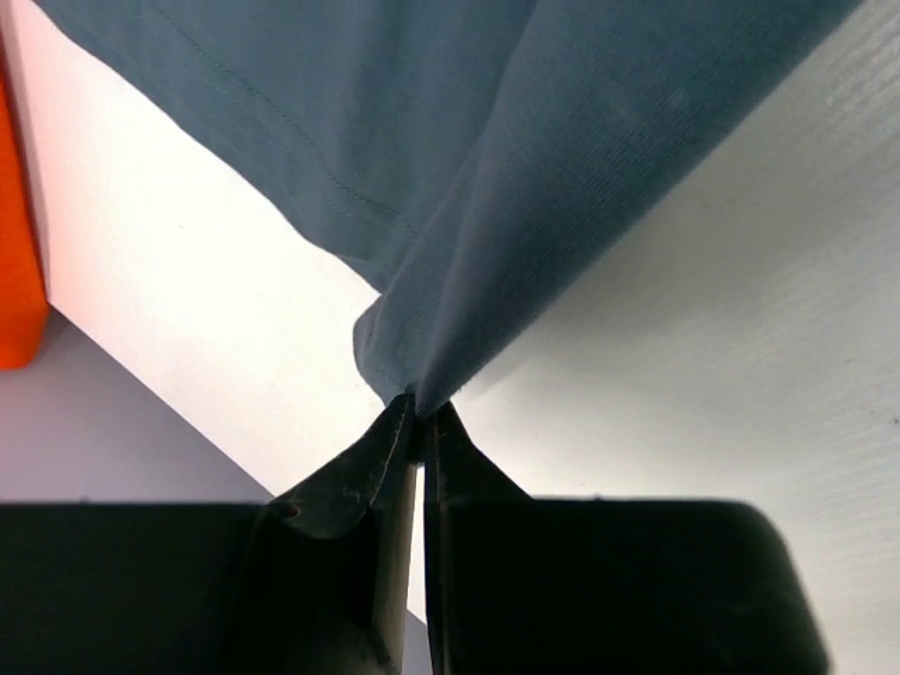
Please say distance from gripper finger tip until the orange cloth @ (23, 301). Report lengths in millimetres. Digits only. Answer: 261
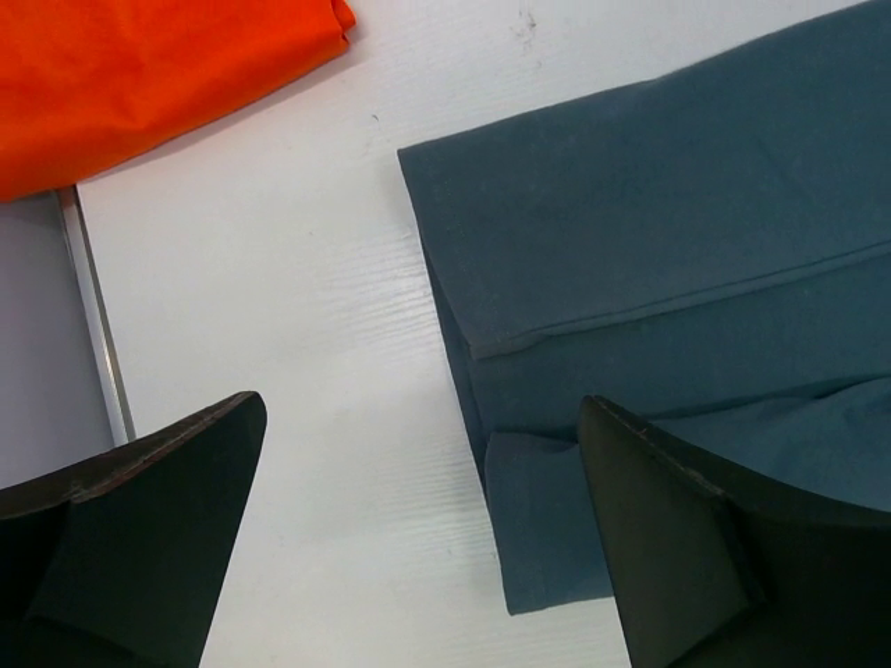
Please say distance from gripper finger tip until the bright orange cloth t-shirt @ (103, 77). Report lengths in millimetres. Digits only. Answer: 287
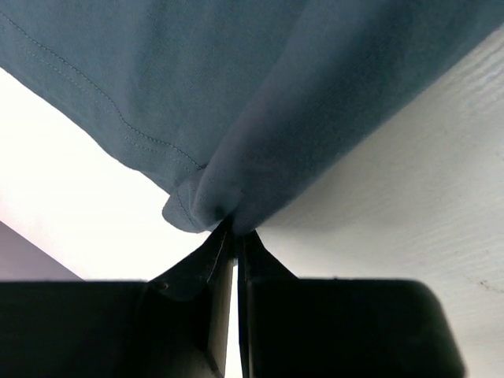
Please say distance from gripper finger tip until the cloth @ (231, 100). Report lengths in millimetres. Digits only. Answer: 62
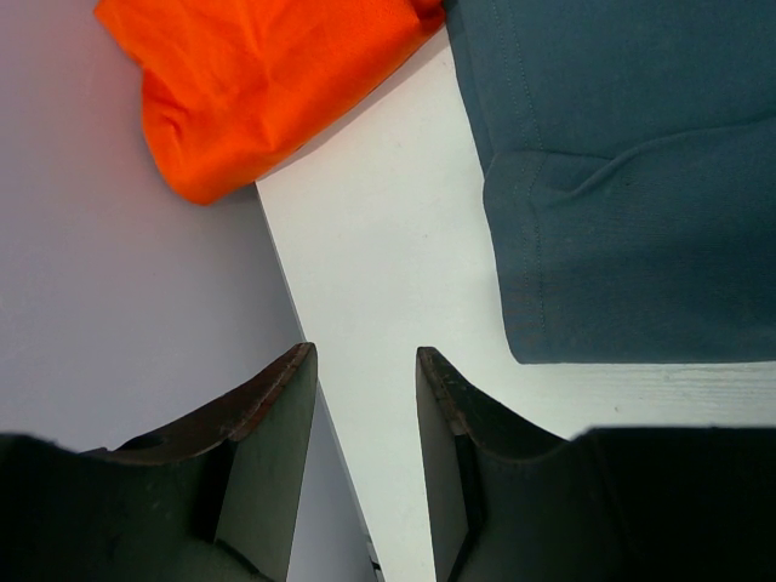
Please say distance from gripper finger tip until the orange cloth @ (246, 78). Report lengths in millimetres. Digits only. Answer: 219
